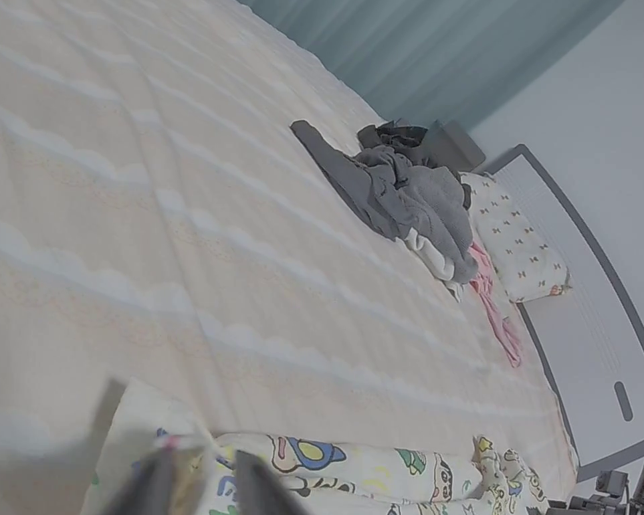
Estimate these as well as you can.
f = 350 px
**What's the depth to the surface at x=154, y=89?**
approx. 267 millimetres

**Given 120 millimetres, is the surface at x=55, y=29 nearer the camera than that?**
nope

**Okay, how far behind the surface at x=342, y=467 does the surface at x=497, y=210 sit?**
approx. 1410 millimetres

**The surface at x=288, y=395: less than 310 millimetres from camera?**
yep

**Depth-wise, the surface at x=309, y=112 or the surface at x=119, y=470: which comes first?**
the surface at x=119, y=470

